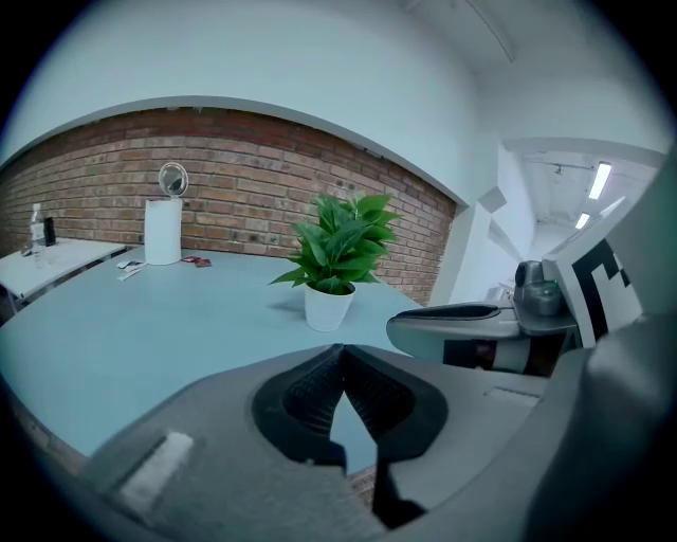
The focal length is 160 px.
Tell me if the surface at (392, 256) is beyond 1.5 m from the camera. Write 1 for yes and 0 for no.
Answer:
0
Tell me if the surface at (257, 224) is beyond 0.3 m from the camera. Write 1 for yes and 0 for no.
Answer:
1
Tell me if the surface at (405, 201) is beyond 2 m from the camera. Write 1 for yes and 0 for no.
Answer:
0
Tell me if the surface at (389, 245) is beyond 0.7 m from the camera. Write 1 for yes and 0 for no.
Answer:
1
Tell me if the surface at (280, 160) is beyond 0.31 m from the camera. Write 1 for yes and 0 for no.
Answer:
1
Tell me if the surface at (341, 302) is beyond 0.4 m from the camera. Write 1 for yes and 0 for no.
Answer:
0
